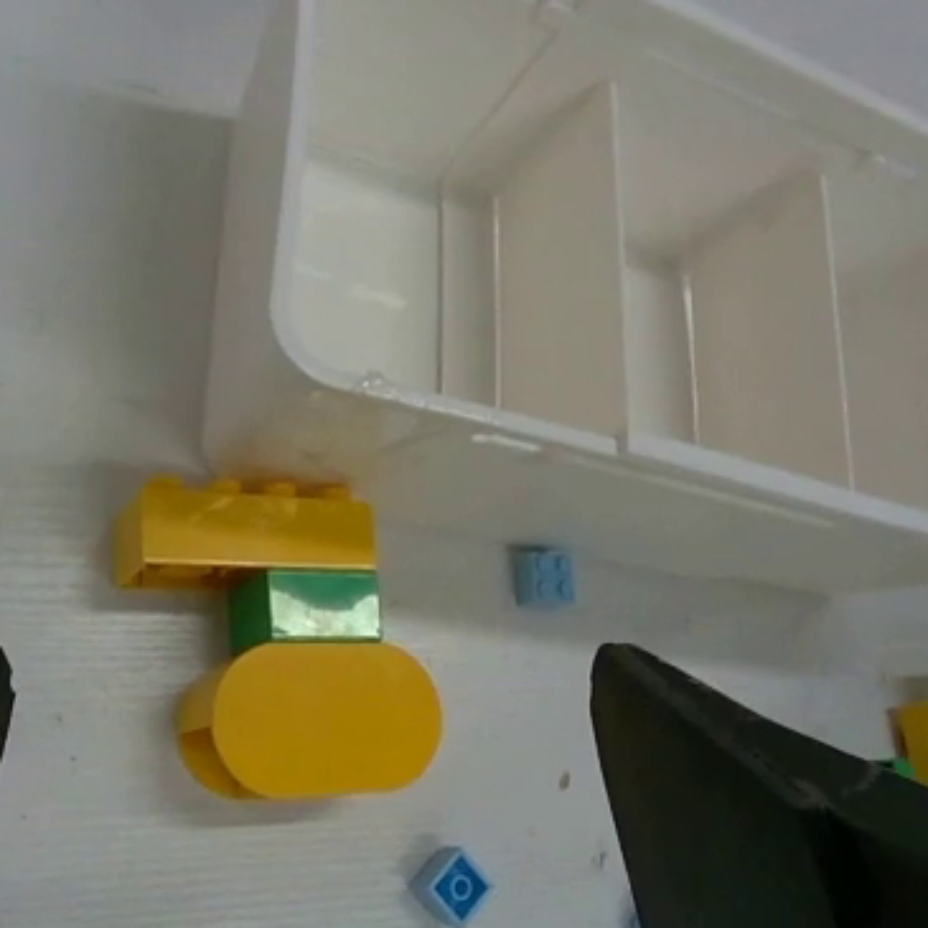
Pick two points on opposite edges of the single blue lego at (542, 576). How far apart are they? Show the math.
Physical size ≈ 2.0 cm
Endpoints: (542, 545), (542, 608)
Size in pixels = 608 − 545 = 63 px
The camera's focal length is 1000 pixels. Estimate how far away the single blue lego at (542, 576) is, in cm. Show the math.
Distance = focal length × physical size ÷ size in pixels = 1000 × 2.0 ÷ 63 = 31.7 cm
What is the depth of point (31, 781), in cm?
24.5
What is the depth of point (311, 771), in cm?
24.4
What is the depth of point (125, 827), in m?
0.25
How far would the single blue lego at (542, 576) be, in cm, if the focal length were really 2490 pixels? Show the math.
Distance = focal length × physical size ÷ size in pixels = 2490 × 2.0 ÷ 63 = 79.0 cm
